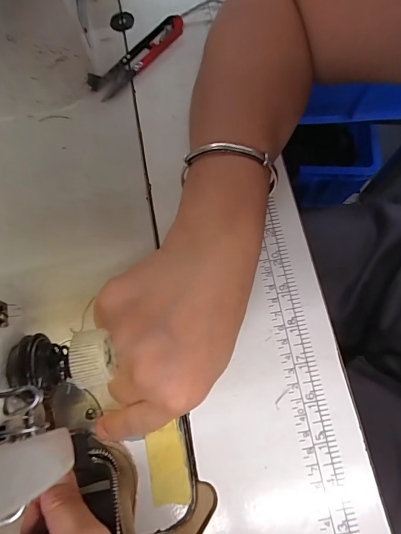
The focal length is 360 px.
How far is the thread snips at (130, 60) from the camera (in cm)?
32.0
